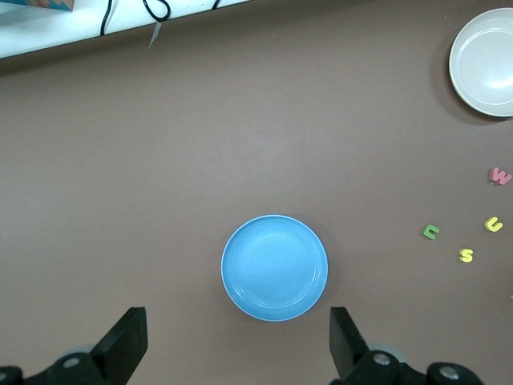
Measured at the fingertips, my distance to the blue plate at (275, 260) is 43.3 cm.
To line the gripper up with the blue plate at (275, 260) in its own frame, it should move 4.1 cm to the right and 9.7 cm down.
